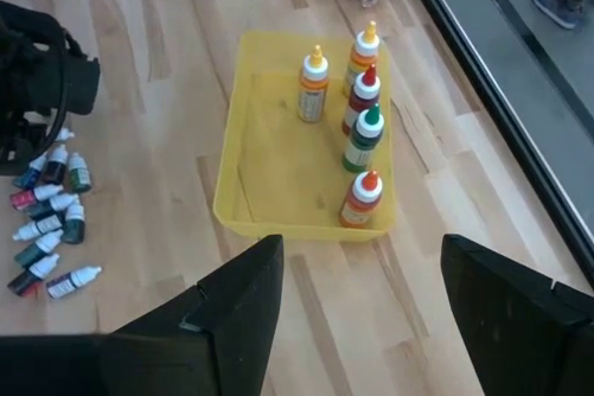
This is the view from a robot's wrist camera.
Q1. how far from the tiny vial at (77, 279) are the gripper tips right now
Use cm. Leave out the unit.
A1. 39.5

Q2. how far sideways is the orange bottle at (314, 74) from the tool tip
Use cm. Leave out the unit. Count left as positive.
A2. 3.3

Q3. What lateral correction lines the TCP up with the yellow plastic tray at (285, 179) in cm? Leave out the unit. Count left as positive.
A3. 7.1

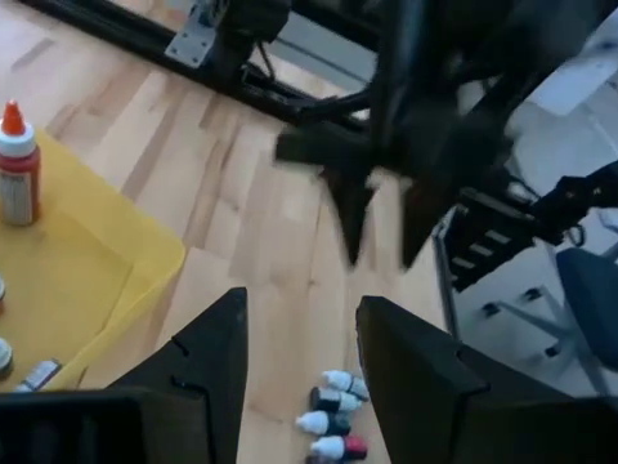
Q4. how far from the yellow tray at (88, 264) are the gripper tips right now
Use cm. Leave out the unit.
A4. 31.1

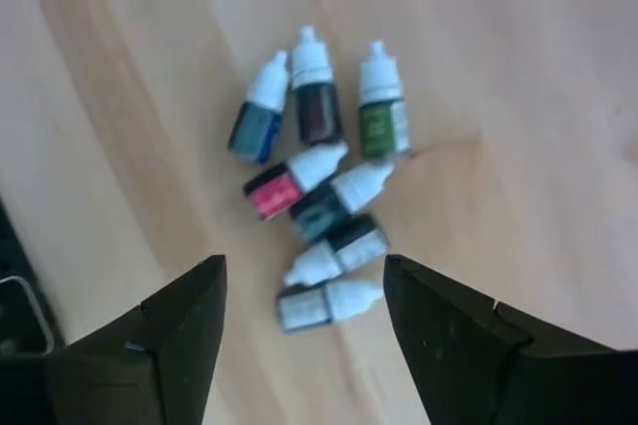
Q5. how far from the green squeeze bottle at (385, 139) are the gripper tips right now
Use cm. Leave out the unit.
A5. 7.5

